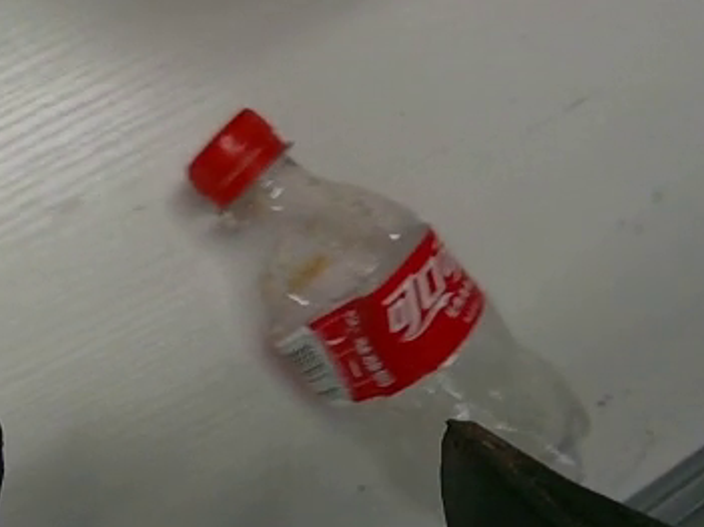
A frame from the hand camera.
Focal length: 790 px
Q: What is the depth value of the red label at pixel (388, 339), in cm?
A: Depth: 23.9 centimeters.
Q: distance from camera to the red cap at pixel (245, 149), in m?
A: Approximately 0.236 meters.
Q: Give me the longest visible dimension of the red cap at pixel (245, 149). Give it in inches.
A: I'd guess 1.2 inches.
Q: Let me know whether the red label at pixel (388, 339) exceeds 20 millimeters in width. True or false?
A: True
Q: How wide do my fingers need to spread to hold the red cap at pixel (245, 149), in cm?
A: Looks like 1.7 centimeters.
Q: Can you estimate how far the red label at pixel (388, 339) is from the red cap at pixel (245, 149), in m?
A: That's roughly 0.072 meters.
